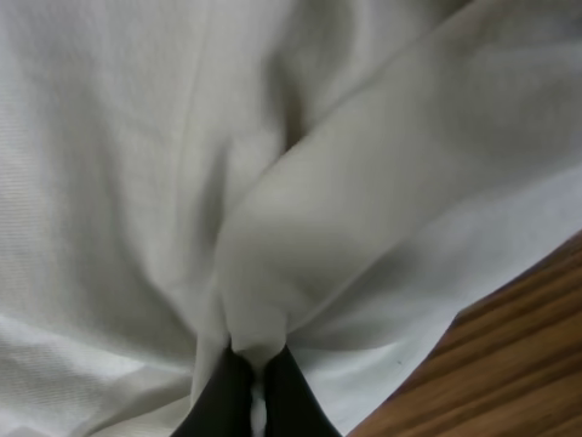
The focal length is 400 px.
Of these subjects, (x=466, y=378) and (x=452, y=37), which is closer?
(x=452, y=37)

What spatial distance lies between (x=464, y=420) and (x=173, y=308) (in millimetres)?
93

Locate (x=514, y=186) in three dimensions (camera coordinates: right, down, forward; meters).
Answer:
(0.050, -0.007, 0.092)

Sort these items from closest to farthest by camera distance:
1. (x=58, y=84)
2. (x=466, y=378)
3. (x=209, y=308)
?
(x=58, y=84) → (x=209, y=308) → (x=466, y=378)

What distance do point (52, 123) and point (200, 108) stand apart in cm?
3.0

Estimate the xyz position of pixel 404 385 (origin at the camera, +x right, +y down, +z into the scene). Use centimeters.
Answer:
(3.1, 4.7, 11.2)

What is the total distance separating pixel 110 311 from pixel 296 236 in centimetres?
4.8

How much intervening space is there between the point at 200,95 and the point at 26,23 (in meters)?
0.033

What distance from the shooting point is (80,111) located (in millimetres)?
76

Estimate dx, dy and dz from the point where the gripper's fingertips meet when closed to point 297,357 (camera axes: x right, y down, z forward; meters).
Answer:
(0.010, 0.001, 0.005)

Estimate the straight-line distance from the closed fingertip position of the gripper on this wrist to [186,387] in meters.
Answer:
0.024

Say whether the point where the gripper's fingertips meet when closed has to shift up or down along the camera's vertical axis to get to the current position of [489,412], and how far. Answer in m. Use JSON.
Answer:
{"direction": "down", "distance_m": 0.024}

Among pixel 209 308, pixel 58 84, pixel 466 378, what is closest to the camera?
pixel 58 84

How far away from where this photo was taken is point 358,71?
0.081 metres

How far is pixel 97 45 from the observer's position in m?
0.072

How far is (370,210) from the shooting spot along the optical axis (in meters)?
0.090

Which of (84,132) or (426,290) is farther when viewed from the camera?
(426,290)

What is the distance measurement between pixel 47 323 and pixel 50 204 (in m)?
0.030

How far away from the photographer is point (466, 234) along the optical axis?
0.095 meters

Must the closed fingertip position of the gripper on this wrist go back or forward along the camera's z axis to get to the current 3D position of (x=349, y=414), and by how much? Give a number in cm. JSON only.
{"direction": "forward", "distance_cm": 1.8}

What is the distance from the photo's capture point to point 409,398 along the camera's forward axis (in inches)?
4.50

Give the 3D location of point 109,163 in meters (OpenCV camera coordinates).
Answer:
(-0.038, -0.012, 0.080)

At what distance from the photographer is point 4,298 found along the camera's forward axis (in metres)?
0.086

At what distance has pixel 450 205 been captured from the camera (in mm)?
92

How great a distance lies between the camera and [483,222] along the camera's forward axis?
0.095 meters

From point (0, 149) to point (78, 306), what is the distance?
0.039m

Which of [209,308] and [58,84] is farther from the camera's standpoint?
[209,308]
